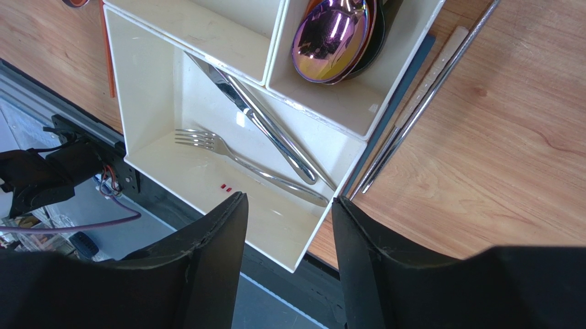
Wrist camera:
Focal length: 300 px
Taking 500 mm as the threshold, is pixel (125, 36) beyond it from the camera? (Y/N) N
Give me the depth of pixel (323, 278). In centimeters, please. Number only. 39.4
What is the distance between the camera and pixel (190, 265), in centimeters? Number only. 6.9
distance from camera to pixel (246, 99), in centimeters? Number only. 29.0
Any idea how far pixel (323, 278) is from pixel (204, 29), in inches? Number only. 12.9
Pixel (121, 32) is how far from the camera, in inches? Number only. 9.6
